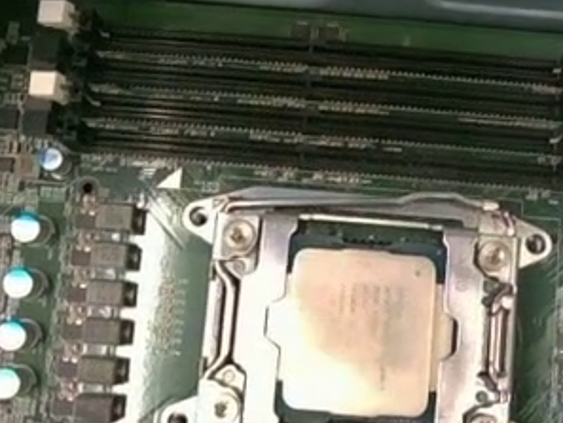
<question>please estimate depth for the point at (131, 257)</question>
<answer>21.0cm.</answer>
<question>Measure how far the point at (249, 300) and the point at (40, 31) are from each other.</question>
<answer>9.3cm.</answer>
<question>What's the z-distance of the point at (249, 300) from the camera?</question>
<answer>20.2cm.</answer>
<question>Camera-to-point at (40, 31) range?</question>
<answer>21.5cm.</answer>
